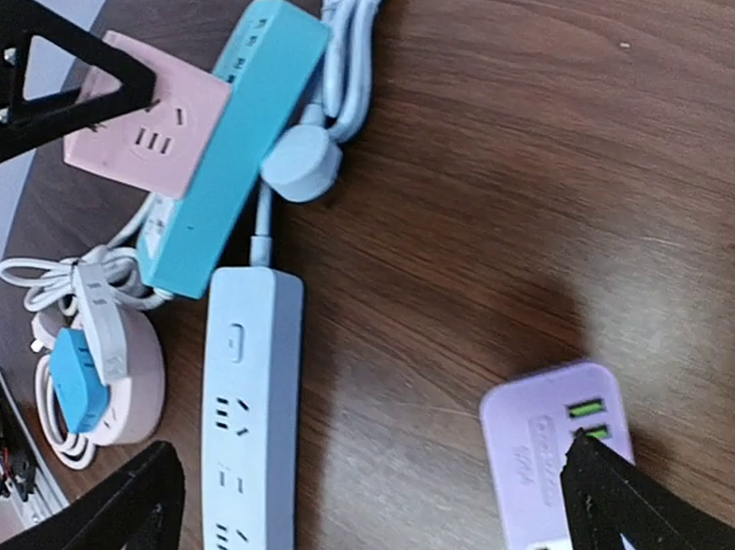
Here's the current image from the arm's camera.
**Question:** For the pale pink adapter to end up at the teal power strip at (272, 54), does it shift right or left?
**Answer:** right

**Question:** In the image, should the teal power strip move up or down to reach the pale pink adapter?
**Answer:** down

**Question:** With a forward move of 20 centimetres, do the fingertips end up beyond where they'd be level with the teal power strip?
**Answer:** yes

